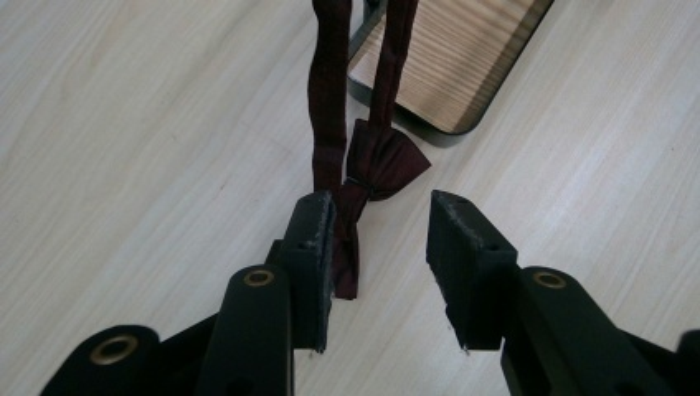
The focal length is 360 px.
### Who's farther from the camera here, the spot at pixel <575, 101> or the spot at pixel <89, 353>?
the spot at pixel <575, 101>

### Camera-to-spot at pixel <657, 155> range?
around 24.6 centimeters

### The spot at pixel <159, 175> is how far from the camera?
around 25.3 centimeters

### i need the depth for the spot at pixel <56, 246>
around 24.8 centimeters

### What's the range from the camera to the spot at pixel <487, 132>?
around 25.2 centimeters

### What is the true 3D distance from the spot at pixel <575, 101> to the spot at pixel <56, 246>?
around 37.9 centimeters

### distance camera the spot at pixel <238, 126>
around 25.7 centimeters

